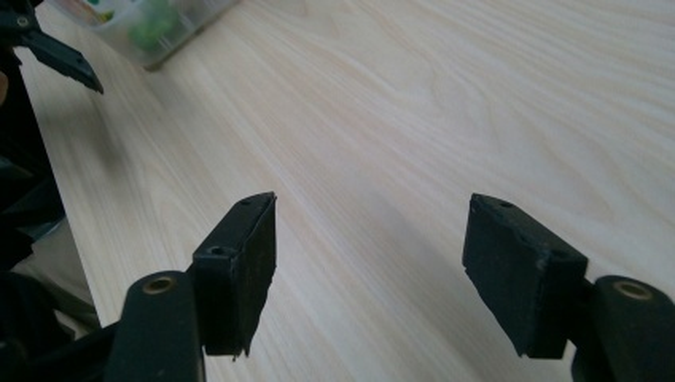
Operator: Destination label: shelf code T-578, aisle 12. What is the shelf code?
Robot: The shelf code is T-578.
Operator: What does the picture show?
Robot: A wrist-camera view of two black gripper fingers open above a light wood-grain table, with part of a clear plastic container at the top left.
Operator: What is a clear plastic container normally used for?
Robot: It is normally used for storing and carrying items.
Operator: Find the depth of the point near (152, 24). Reply in plain English.
Robot: The point near (152, 24) has a depth from the camera of 26.8cm.
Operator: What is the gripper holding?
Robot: The gripper isn't holding anything.
